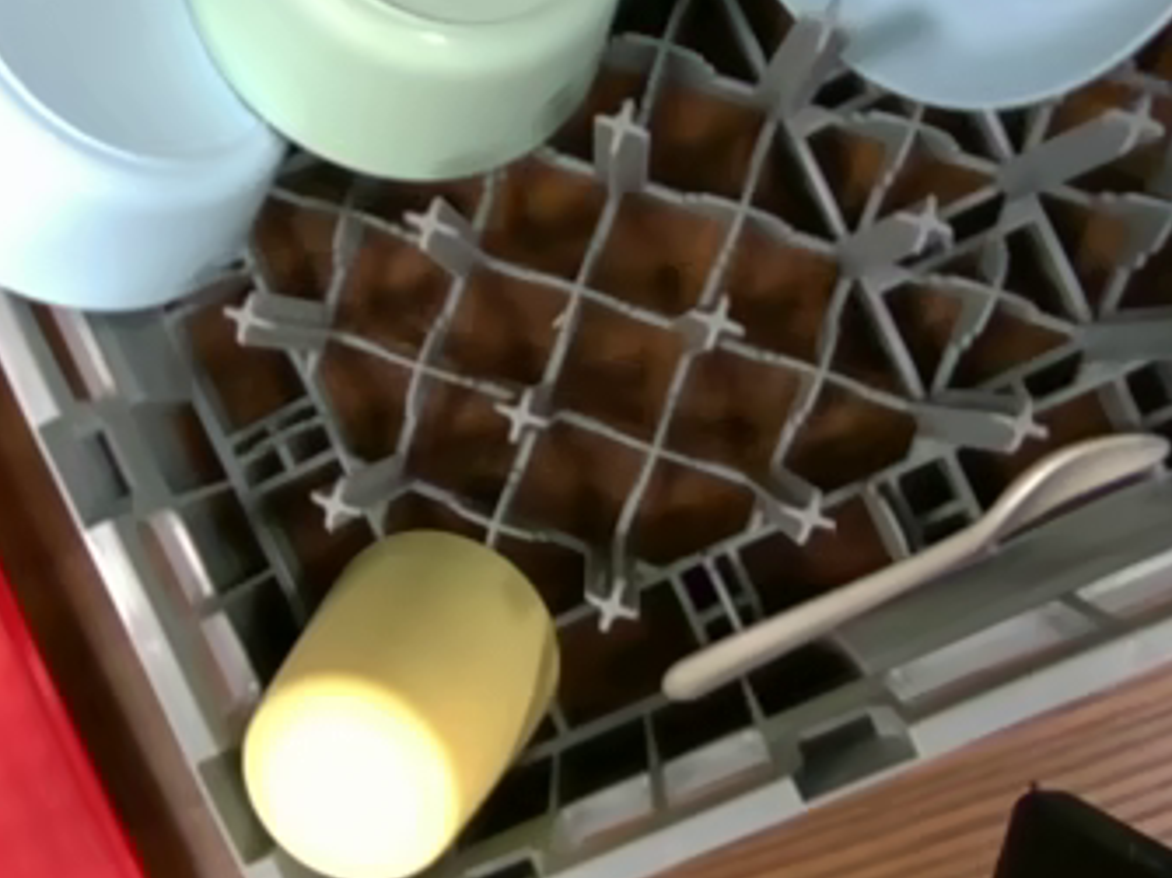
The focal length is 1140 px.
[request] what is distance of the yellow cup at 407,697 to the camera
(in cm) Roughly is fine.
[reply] 27 centimetres
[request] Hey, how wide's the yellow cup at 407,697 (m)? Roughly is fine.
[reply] 0.06 metres
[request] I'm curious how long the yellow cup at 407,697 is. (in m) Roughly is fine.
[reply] 0.10 metres
